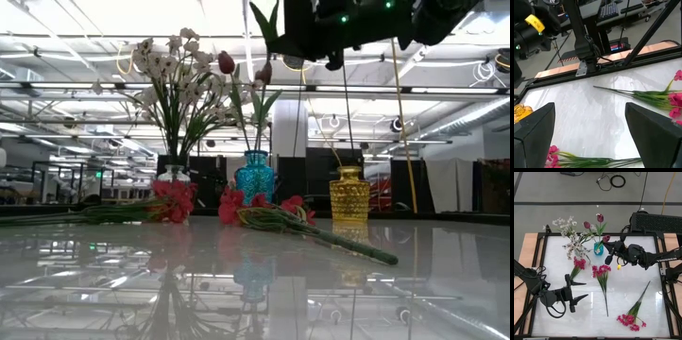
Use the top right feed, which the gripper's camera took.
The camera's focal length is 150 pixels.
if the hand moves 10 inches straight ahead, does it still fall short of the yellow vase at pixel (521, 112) Yes.
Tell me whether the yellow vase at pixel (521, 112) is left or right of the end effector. Left.
